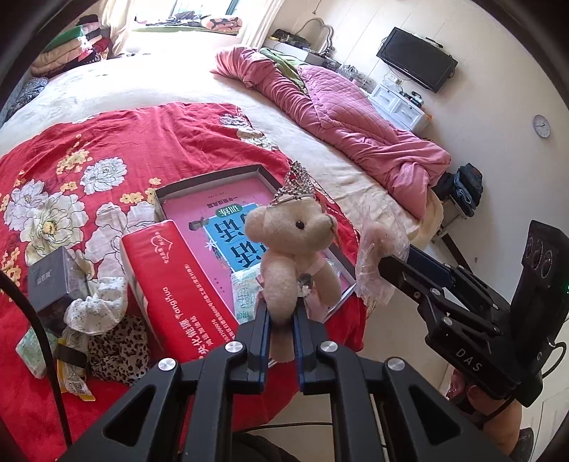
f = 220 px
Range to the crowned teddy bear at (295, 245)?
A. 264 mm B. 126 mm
B
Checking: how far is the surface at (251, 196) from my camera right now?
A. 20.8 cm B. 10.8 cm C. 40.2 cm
C
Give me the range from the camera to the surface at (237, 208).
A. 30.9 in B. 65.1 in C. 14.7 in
C
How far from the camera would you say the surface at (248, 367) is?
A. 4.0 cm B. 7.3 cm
B
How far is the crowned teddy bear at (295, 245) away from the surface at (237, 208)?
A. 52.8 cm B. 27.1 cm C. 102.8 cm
B
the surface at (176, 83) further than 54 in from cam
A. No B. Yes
A
